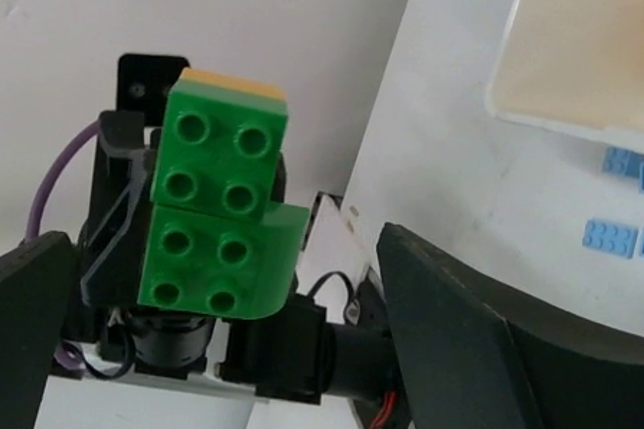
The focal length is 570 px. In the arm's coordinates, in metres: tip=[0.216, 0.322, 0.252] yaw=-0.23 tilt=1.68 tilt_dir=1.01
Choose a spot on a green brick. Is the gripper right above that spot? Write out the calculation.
Green brick: at (211, 265)
Going straight down, the gripper lands at: (224, 238)
Gap right in the image ≈ -0.011 m
Gap up in the image ≈ 0.002 m
Image right, in the arm's axes = (cos(yaw), sin(yaw)) = (cos(-0.23), sin(-0.23)) = (0.974, -0.228)
Image up, in the arm's axes = (-sin(yaw), cos(yaw)) = (0.228, 0.974)
Move = gap right × image right + gap up × image up = -0.011 × (0.974, -0.228) + 0.002 × (0.228, 0.974) = (-0.010, 0.004) m
Target = tip + move = (0.216, 0.322) + (-0.010, 0.004) = (0.206, 0.326) m
Length of the move = √((-0.010)² + 0.004²) = 0.011 m
Lined up (within 0.02 m)? 0.011 < 0.02, so yes
